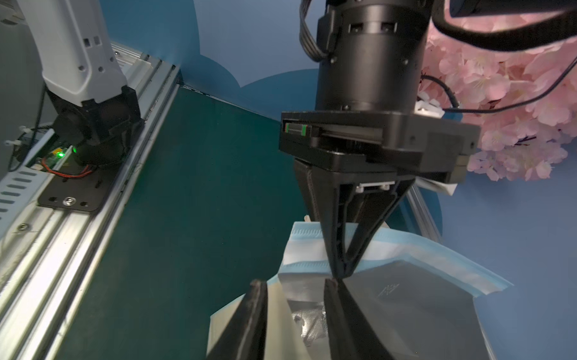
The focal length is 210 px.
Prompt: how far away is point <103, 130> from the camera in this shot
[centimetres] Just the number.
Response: 29.5

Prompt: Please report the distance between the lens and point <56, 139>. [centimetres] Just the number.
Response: 36.4

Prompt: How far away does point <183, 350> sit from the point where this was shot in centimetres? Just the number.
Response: 30.4

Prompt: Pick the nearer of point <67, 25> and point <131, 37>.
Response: point <67, 25>

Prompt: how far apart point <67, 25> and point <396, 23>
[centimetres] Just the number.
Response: 30.7

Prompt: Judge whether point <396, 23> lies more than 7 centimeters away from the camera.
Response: yes

